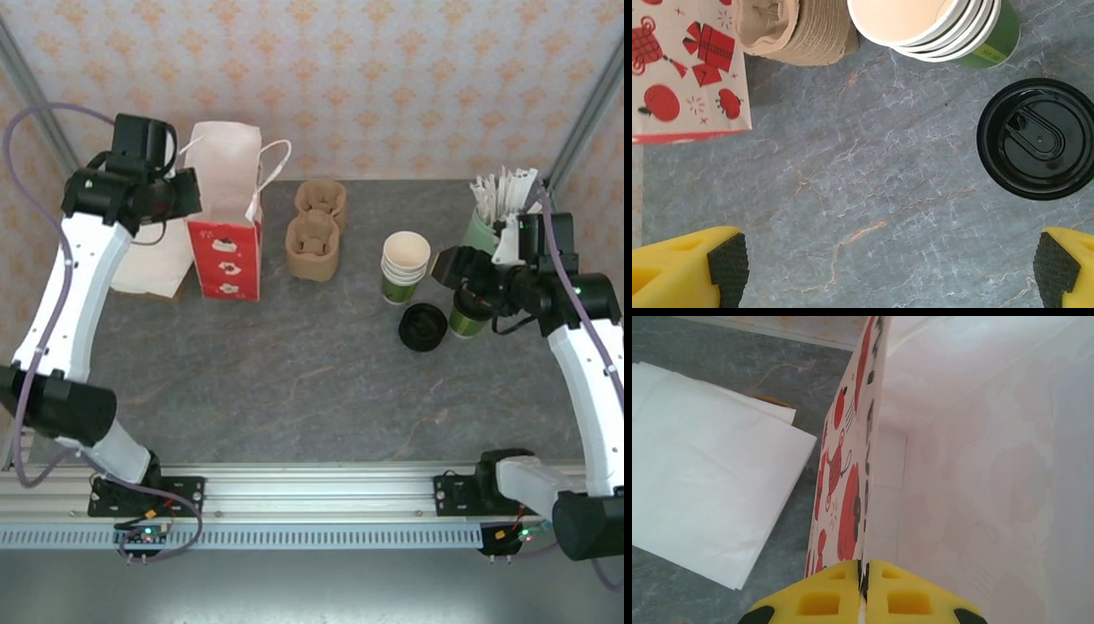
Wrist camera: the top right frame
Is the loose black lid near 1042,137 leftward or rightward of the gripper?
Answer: right
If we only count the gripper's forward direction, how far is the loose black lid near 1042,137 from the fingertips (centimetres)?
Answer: 17.6
